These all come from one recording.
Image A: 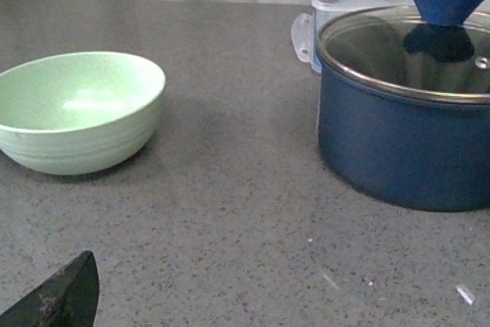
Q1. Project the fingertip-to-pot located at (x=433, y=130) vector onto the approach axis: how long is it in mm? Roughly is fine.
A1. 212

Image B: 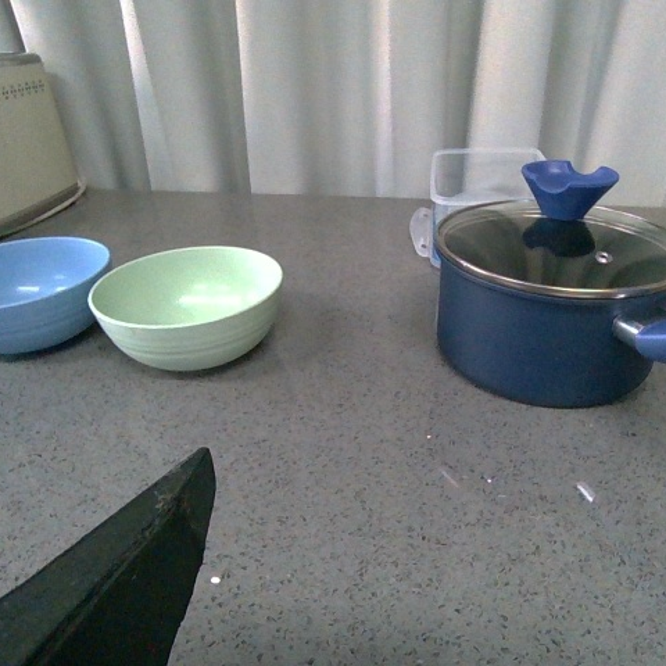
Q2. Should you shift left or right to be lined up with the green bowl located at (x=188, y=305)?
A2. left

